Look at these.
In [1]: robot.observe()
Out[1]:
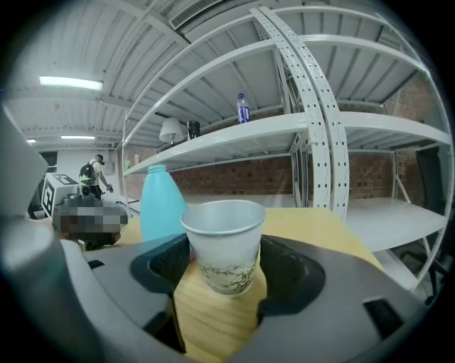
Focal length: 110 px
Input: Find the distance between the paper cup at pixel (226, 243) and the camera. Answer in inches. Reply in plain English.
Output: I'd say 2.5 inches.
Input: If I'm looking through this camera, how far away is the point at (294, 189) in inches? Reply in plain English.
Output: 28.7 inches.
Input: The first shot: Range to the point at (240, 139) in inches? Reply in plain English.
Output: It's about 13.9 inches away.
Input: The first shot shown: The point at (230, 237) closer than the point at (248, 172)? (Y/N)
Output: Y
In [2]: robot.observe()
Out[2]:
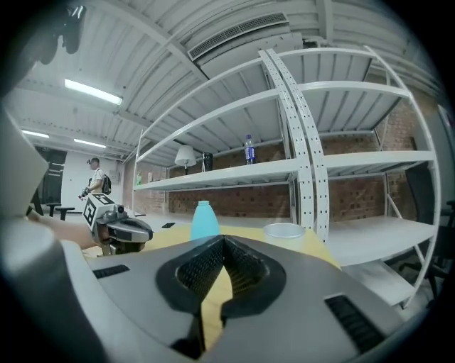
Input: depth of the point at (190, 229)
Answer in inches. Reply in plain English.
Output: Somewhere near 18.5 inches.
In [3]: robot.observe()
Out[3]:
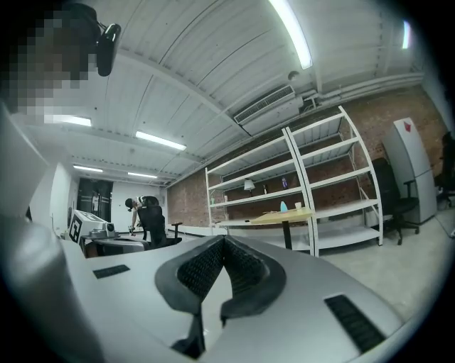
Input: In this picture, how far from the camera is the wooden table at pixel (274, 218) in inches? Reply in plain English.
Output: The camera is 37.3 inches from the wooden table at pixel (274, 218).
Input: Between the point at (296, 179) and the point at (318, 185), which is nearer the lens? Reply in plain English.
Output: The point at (318, 185) is closest.
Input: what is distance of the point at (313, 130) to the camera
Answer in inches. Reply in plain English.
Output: About 52.1 inches from the camera.
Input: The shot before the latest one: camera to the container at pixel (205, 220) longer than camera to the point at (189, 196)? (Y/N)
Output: N
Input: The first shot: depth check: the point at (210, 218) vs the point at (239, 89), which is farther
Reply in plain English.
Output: I'd go with the point at (239, 89).
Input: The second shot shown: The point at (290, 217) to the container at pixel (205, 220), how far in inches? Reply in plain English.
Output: Roughly 35.0 inches in a straight line.
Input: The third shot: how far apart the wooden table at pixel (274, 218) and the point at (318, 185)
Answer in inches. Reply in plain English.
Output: ~32.9 inches
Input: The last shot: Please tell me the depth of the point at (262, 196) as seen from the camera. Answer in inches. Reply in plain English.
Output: 65.3 inches, roughly.
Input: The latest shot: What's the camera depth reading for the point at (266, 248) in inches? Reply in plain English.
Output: 3.1 inches from the camera.
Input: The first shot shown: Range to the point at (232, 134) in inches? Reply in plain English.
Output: The depth is 13.9 inches.
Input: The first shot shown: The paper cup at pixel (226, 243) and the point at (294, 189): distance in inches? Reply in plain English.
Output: About 33.1 inches apart.
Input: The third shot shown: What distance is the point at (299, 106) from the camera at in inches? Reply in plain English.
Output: The camera is 62.2 inches from the point at (299, 106).
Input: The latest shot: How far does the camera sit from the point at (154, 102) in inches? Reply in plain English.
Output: It's 59.2 inches away.
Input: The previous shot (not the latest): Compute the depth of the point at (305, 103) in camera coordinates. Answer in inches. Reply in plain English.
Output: 14.5 inches, roughly.
